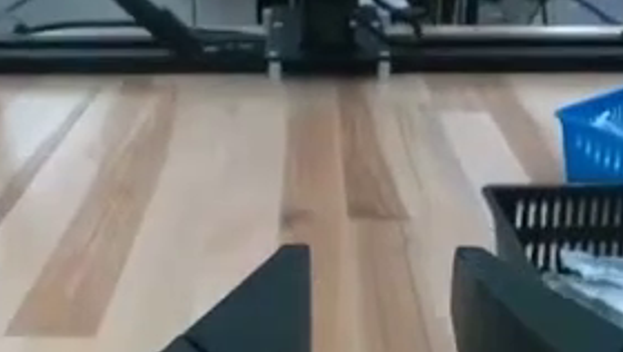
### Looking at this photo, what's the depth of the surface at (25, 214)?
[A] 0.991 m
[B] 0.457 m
[B]

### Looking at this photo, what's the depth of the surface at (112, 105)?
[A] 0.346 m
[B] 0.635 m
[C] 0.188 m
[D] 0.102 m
[B]

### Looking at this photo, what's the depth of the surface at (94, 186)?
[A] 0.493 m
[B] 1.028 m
[A]

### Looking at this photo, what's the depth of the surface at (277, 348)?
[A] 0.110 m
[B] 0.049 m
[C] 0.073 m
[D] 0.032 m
[C]

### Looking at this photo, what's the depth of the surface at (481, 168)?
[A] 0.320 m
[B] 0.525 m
[B]

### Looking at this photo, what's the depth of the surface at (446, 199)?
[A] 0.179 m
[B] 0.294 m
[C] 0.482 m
[C]

